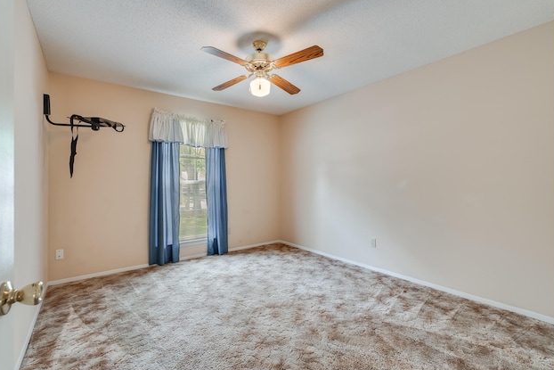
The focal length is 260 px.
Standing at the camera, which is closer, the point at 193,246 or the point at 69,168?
the point at 69,168

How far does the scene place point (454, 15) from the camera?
7.20 feet

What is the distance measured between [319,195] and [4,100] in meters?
4.13

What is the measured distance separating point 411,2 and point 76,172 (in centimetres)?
404

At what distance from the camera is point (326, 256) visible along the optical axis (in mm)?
4346

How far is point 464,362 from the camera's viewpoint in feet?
6.00

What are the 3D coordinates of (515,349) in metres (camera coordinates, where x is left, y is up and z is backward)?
(-1.76, -1.21, -1.96)

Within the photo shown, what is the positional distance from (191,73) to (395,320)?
3491 mm

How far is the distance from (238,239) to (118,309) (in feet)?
7.92

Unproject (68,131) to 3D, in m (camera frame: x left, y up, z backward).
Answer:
(2.62, 0.67, -3.27)

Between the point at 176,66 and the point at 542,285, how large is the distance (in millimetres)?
4281

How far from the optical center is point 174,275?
3.47 metres

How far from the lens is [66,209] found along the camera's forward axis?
329 cm

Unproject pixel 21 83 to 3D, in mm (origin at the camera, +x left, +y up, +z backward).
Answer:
(1823, 726, -1862)

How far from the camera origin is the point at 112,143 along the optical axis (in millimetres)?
3588

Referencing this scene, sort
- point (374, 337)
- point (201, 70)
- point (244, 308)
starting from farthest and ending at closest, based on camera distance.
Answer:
point (201, 70)
point (244, 308)
point (374, 337)

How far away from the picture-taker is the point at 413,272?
3248 mm

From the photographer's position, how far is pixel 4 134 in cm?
67

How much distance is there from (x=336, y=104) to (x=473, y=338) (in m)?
3.31

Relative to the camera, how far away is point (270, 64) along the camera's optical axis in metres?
2.51

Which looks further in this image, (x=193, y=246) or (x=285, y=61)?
(x=193, y=246)

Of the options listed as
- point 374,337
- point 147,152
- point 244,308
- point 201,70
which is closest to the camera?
point 374,337

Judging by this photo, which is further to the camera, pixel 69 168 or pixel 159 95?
pixel 159 95
